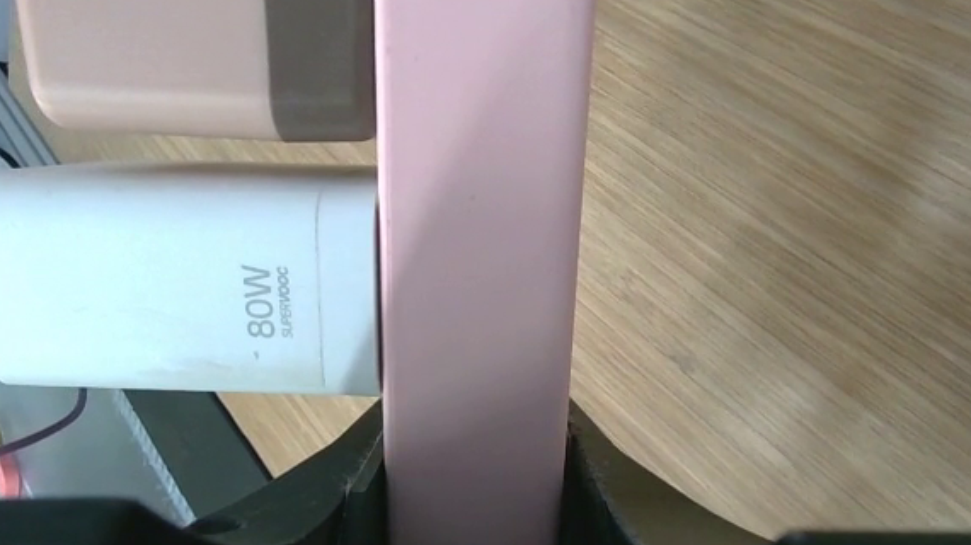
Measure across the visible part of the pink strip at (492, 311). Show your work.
Physical size ≈ 2.6 cm
Endpoints: (384, 311), (573, 311)
Size in the image = 573 - 384 = 189 px
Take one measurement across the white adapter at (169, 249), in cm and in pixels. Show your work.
Physical size ≈ 3.4 cm
Endpoints: (168, 388), (171, 165)
Size in the image = √((171 - 168)² + (388 - 165)²) = 223 px
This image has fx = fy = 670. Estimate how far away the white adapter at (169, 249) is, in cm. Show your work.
Distance = focal length · physical size / size in the image = 670 · 3.4 / 223 = 10.2 cm
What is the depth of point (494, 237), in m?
0.090
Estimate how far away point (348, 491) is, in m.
0.085
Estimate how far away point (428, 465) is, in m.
0.097
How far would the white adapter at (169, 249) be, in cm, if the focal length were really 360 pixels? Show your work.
Distance = focal length · physical size / size in the image = 360 · 3.4 / 223 = 5.5 cm
